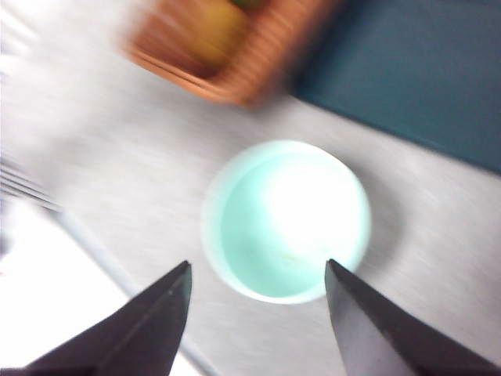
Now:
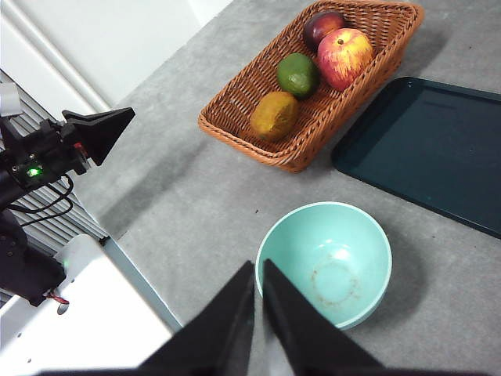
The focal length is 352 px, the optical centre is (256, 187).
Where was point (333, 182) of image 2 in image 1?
[294, 116]
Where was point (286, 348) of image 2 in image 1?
on the gripper
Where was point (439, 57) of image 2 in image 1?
out of view
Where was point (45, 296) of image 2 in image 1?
out of view
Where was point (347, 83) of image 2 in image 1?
out of view
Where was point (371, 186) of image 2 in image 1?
[339, 117]
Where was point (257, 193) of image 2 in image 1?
[207, 135]
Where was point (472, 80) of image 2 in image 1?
out of view
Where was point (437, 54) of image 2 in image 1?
out of view
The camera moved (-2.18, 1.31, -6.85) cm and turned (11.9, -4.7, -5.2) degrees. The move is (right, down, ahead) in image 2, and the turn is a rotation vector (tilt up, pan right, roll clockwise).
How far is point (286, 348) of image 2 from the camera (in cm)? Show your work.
In image 1: it moves with the camera, so can't triangulate
Depth: about 7.7 cm
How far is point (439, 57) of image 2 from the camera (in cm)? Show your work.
In image 1: out of view, so can't triangulate
Depth: about 47.0 cm
